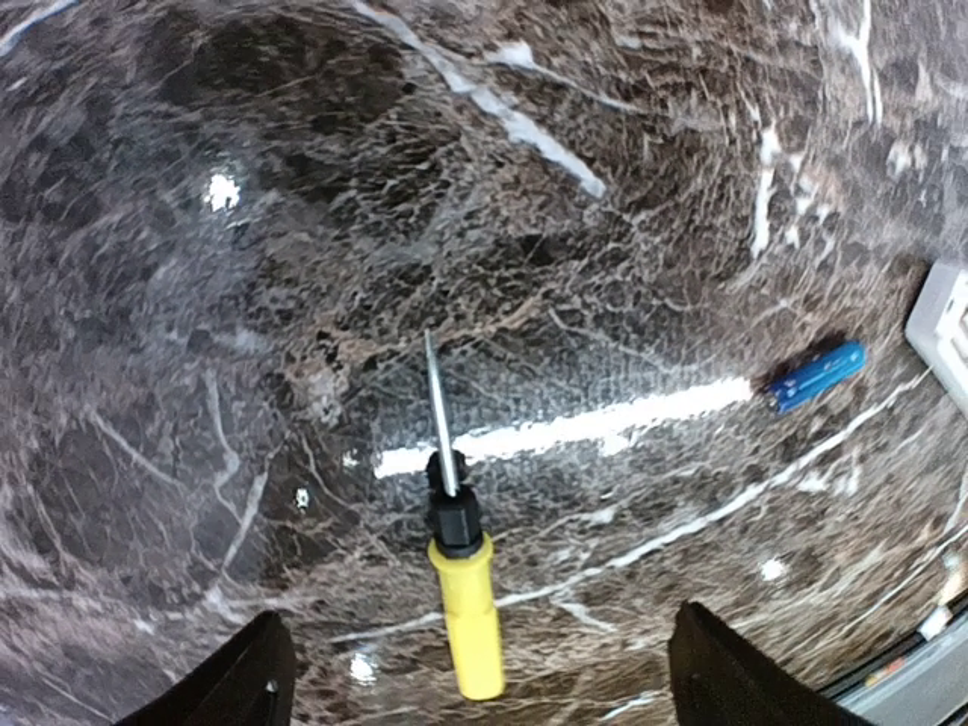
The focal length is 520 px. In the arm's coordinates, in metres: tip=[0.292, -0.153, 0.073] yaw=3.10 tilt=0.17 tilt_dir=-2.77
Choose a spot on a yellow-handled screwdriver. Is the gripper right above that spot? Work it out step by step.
Yellow-handled screwdriver: at (457, 575)
Spot straight below the gripper: (454, 509)
Gap right in the image ≈ 0.000 m
Gap up in the image ≈ -0.022 m
Image right, in the arm's axes = (cos(yaw), sin(yaw)) = (cos(3.10), sin(3.10)) = (-0.999, 0.042)
Image up, in the arm's axes = (-sin(yaw), cos(yaw)) = (-0.042, -0.999)
Move = gap right × image right + gap up × image up = 0.000 × (-0.999, 0.042) + (-0.022) × (-0.042, -0.999) = (0.001, 0.022) m
Target = tip + move = (0.292, -0.153) + (0.001, 0.022) = (0.293, -0.131) m
Distance to move = √(0.001² + 0.022²) = 0.022 m
Lined up (within 0.02 m)? 0.022 ≥ 0.02, so no
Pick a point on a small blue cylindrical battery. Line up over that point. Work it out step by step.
Small blue cylindrical battery: at (817, 375)
Spot straight below the gripper: (454, 509)
Gap right in the image ≈ 0.122 m
Gap up in the image ≈ 0.026 m
Image right, in the arm's axes = (cos(yaw), sin(yaw)) = (cos(3.10), sin(3.10)) = (-0.999, 0.042)
Image up, in the arm's axes = (-sin(yaw), cos(yaw)) = (-0.042, -0.999)
Move = gap right × image right + gap up × image up = 0.122 × (-0.999, 0.042) + 0.026 × (-0.042, -0.999) = (-0.123, -0.021) m
Target = tip + move = (0.292, -0.153) + (-0.123, -0.021) = (0.169, -0.174) m
Distance to move = √((-0.123)² + (-0.021)²) = 0.125 m
Already lined up (within 0.02 m)? 0.125 ≥ 0.02, so no
